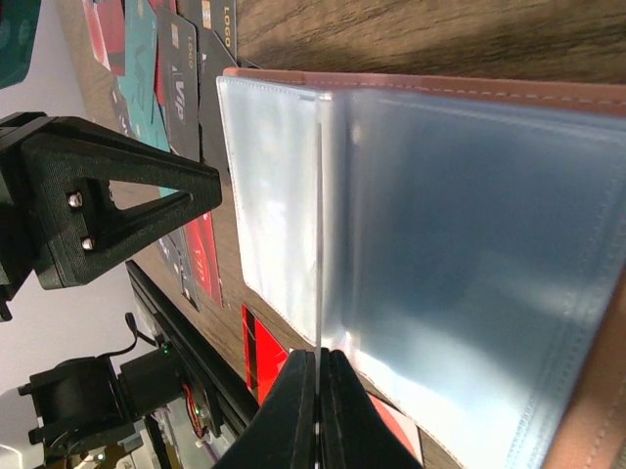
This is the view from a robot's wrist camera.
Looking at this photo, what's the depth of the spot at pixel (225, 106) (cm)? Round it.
14cm

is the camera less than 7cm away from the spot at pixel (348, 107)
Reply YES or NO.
NO

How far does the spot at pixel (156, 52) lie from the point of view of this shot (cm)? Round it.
24cm

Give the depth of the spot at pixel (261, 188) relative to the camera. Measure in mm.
137mm

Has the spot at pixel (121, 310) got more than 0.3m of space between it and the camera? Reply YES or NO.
YES

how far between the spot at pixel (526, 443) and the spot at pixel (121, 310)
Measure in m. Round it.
0.74m

